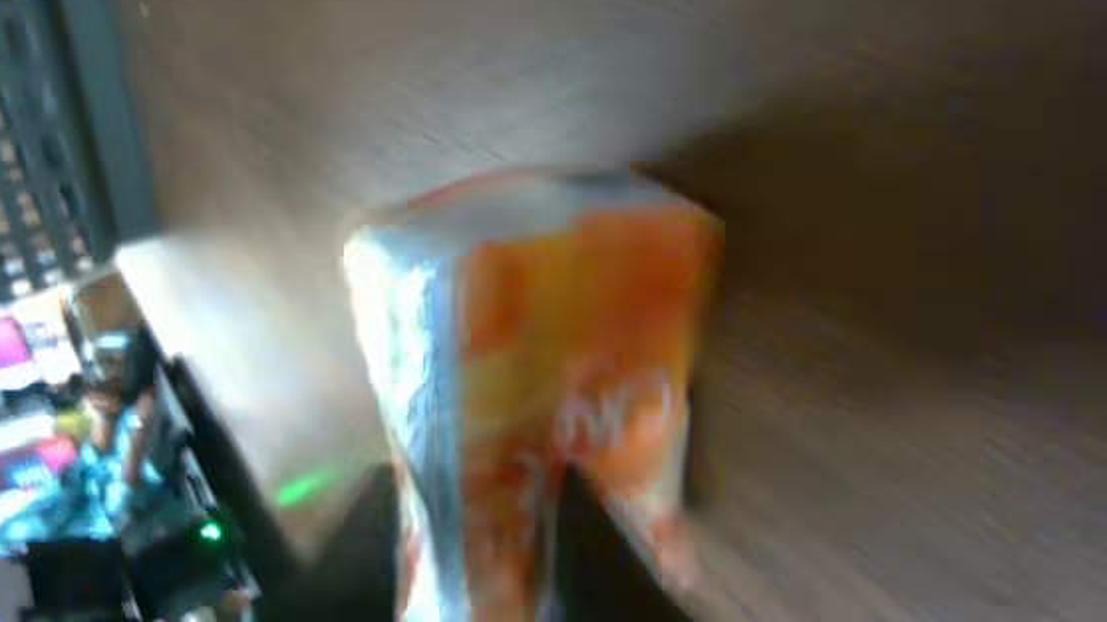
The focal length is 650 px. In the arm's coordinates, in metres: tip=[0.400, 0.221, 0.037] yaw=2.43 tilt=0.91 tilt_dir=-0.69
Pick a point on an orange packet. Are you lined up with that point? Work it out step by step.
Orange packet: pixel (553, 364)
Where the gripper would land if it went straight down: (663, 382)
Offset right in the picture: about 0.006 m (as if seen from straight overhead; perspective puts the point's pixel left of the landing spot)
Offset up in the picture: about 0.024 m
Picture right, in the arm's axes = (cos(yaw), sin(yaw)) = (cos(2.43), sin(2.43)) = (-0.757, 0.653)
Picture up, in the arm's axes = (-sin(yaw), cos(yaw)) = (-0.653, -0.757)
Move = offset right * picture right + offset up * picture up = 0.006 * (-0.757, 0.653) + 0.024 * (-0.653, -0.757) = (-0.020, -0.014) m
New position = tip + move = (0.400, 0.221) + (-0.020, -0.014) = (0.380, 0.207) m
Distance to move = sqrt((-0.020)^2 + (-0.014)^2) = 0.024 m
Lined up (within 0.02 m)? 0.024 >= 0.02, so no
